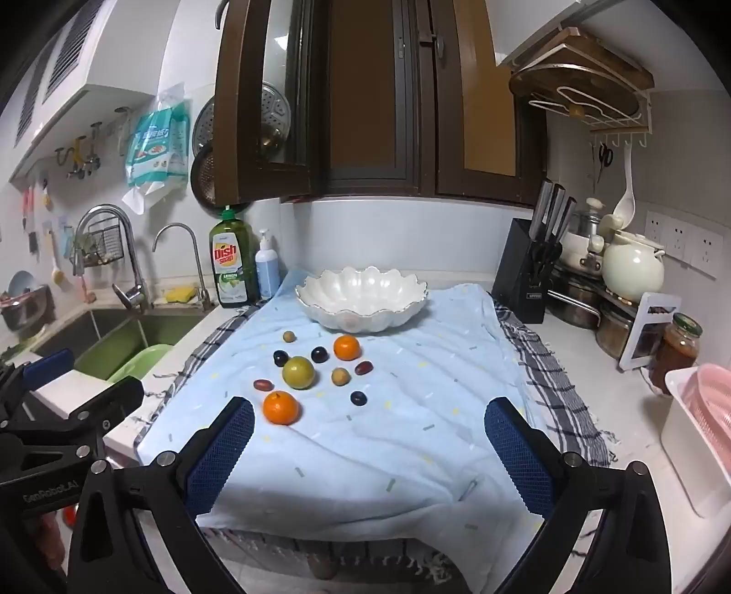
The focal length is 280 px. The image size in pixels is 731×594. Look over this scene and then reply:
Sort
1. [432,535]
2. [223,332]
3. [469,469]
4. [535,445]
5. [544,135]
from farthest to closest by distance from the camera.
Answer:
[544,135] → [223,332] → [469,469] → [432,535] → [535,445]

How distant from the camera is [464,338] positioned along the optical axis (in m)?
0.53

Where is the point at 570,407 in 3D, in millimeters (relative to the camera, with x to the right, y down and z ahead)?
(305, 142, 332)

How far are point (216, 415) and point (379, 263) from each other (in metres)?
0.55

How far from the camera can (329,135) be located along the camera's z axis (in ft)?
2.38

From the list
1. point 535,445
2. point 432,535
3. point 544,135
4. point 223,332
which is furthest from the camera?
point 544,135

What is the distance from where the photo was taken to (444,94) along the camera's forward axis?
58.4 centimetres

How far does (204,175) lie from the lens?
58.9 cm

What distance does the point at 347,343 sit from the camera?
1.522 ft

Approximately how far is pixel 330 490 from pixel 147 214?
3.142ft

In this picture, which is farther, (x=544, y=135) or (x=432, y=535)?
(x=544, y=135)

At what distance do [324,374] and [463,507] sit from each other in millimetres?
287

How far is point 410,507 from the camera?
0.23m

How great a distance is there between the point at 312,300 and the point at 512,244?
1.590 feet

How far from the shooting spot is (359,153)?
2.466 ft

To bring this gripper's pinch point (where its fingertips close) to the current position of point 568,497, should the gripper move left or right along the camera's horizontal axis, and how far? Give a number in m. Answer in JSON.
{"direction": "right", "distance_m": 0.051}

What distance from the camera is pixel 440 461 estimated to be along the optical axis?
0.27 meters

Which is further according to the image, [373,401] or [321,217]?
[321,217]

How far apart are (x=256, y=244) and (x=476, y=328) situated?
59.1 cm

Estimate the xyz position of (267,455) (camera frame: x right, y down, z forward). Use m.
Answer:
(-0.117, 0.162, 0.280)

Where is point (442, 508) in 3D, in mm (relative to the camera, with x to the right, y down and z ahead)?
(71, 188, 220)

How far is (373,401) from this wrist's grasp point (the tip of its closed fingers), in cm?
26.3

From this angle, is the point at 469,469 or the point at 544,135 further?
the point at 544,135

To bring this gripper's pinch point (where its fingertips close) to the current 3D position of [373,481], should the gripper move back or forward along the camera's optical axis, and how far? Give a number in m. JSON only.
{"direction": "forward", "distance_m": 0.125}

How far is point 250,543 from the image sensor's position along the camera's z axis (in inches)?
7.49

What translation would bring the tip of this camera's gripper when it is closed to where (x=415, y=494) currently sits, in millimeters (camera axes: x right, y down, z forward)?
(45, 143, 108)

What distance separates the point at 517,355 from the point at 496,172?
54.7cm
